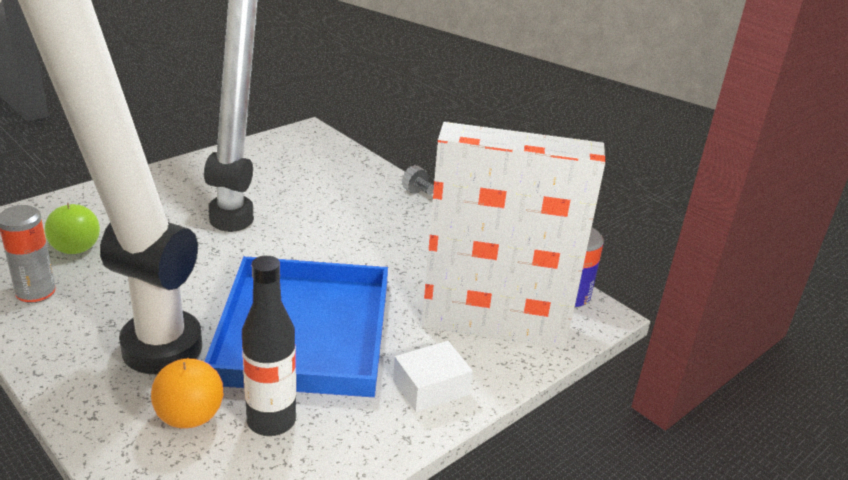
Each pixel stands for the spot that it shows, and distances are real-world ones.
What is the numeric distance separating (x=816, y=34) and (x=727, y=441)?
104.9 cm

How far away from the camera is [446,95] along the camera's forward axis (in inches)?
154.07

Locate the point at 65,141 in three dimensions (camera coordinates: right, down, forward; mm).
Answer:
(-1393, -383, 3270)

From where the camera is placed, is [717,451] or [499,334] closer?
[499,334]

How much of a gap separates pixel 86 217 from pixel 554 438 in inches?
52.07

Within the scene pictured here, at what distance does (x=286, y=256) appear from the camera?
1322 mm

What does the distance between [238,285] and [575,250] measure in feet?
1.577

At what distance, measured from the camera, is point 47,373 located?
42.00 inches

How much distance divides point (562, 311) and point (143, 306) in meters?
0.546

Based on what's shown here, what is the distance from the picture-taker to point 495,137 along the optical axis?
1.053 metres

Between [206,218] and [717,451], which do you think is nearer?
[206,218]

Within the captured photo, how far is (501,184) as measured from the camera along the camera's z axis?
1.057m

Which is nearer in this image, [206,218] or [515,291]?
[515,291]

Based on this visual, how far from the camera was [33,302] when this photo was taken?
1176 millimetres

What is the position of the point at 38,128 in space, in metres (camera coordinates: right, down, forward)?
(-1.532, -0.443, 3.345)

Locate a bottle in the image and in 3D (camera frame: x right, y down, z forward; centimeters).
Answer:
[269, 354], at (-17.2, 12.7, 93.6)

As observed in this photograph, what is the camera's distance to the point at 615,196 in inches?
126.67

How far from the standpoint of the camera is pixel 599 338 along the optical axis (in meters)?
1.206
